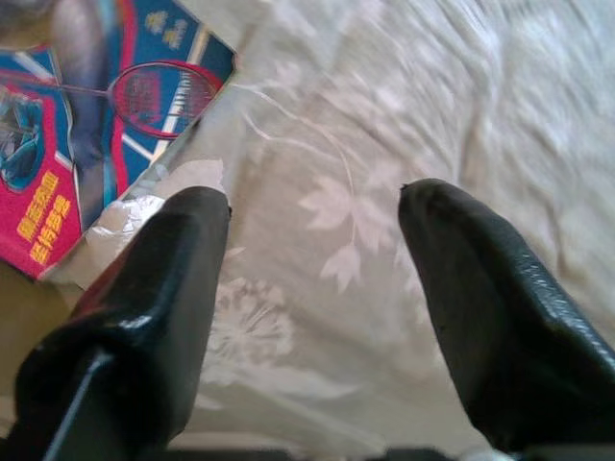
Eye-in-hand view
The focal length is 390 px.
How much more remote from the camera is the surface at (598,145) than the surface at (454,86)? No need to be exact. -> 4 in
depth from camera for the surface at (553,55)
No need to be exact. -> 15 in
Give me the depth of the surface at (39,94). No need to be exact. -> 6 in
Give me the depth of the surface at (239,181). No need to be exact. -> 8 in
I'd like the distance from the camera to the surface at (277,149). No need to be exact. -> 8 in
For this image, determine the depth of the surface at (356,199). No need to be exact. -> 9 in
